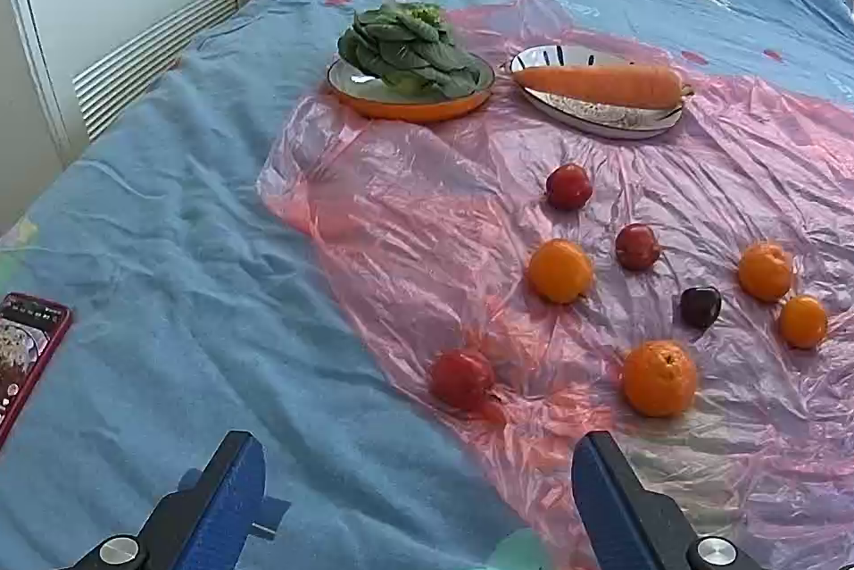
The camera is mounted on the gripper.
Looking at the frame, which way is the red round fruit at (x=462, y=378) from the carrot, up or down?
=> down
Which way along the image's horizontal axis does the carrot need to go to meet the red round fruit at (x=462, y=378)? Reply with left or right.
=> left
For the carrot to reach the red round fruit at (x=462, y=378), which depth direction relative to the camera is needed: farther or closer?
=> closer
Is the red round fruit at (x=462, y=378) less wide than 0.02 meters?
=> No
